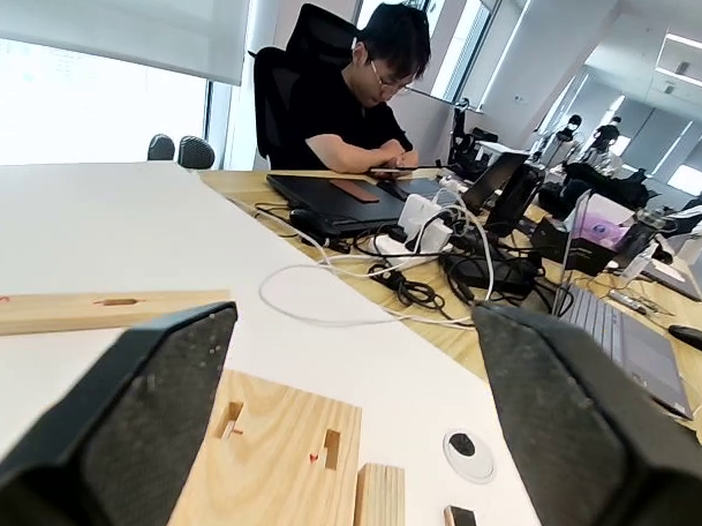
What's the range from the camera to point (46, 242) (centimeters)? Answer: Roughly 42.4 cm
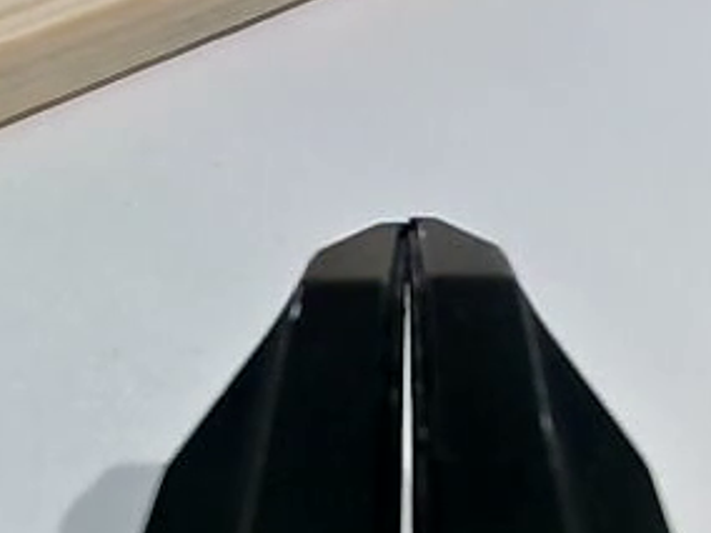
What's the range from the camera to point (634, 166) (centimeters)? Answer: Roughly 15.3 cm
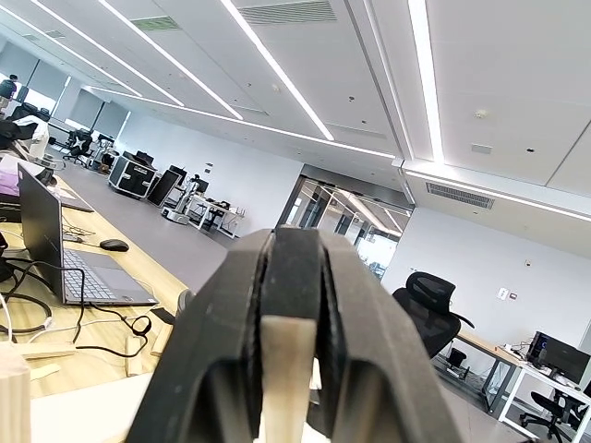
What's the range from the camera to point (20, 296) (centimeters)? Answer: Roughly 58.0 cm
